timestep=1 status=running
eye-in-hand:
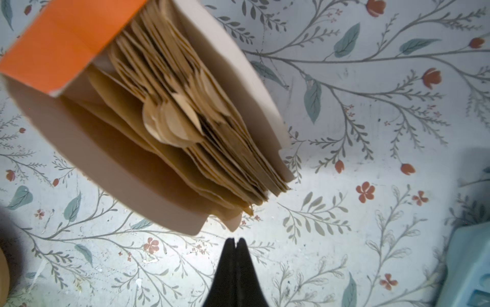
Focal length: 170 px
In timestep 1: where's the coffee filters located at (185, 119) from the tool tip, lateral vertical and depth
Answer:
left by 1.8 cm, then up by 6.8 cm, then back by 0.0 cm
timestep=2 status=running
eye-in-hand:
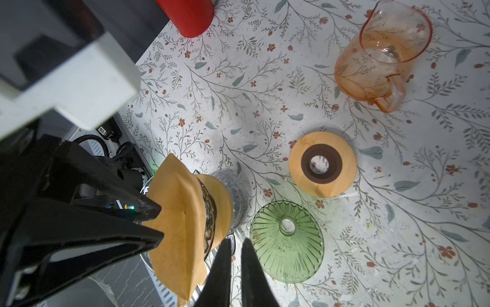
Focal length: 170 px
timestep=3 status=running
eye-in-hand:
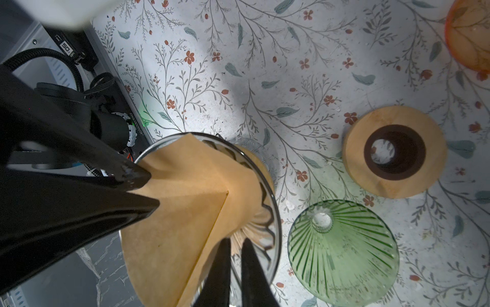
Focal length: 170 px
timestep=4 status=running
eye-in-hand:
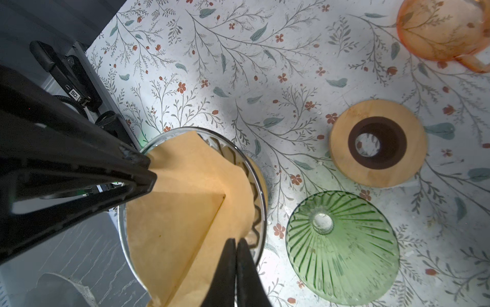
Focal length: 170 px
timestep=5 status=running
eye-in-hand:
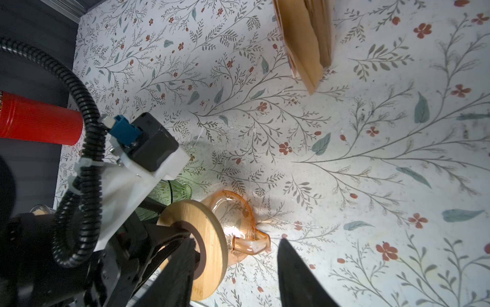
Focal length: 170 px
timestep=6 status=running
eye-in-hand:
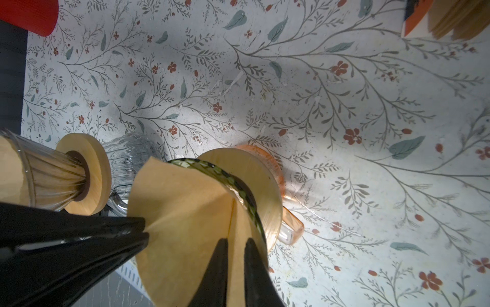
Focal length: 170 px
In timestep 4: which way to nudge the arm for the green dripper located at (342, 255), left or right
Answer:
right
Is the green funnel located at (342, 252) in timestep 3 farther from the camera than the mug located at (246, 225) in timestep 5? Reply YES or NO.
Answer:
NO
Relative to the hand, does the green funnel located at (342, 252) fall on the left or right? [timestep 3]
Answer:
right
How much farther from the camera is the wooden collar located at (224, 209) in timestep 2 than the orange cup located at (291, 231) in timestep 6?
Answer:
6.7 cm
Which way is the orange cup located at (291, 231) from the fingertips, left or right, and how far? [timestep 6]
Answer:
right by 5.5 cm
